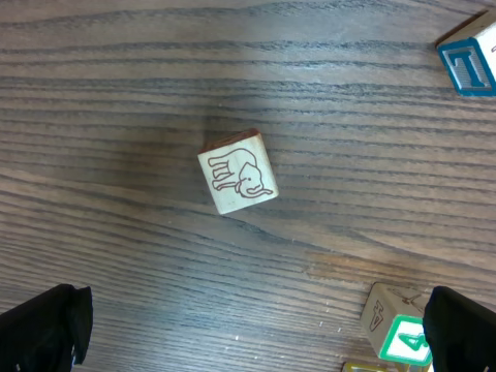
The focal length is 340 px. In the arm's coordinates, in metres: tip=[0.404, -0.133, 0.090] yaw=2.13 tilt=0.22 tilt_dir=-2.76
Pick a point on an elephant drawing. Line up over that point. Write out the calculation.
Elephant drawing: at (236, 176)
Spot straight below the gripper: (237, 206)
Offset right in the picture ≈ -0.001 m
Offset up in the picture ≈ 0.024 m
Picture right, in the arm's axes = (cos(yaw), sin(yaw)) = (cos(2.13), sin(2.13)) = (-0.531, 0.848)
Picture up, in the arm's axes = (-sin(yaw), cos(yaw)) = (-0.848, -0.531)
Move = offset right × picture right + offset up × picture up = -0.001 × (-0.531, 0.848) + 0.024 × (-0.848, -0.531) = (-0.020, -0.014) m
Target = tip + move = (0.404, -0.133) + (-0.020, -0.014) = (0.384, -0.147) m
Length of the move = √((-0.020)² + (-0.014)²) = 0.024 m
Lined up before the move (within 0.02 m)? 0.024 ≥ 0.02, so no
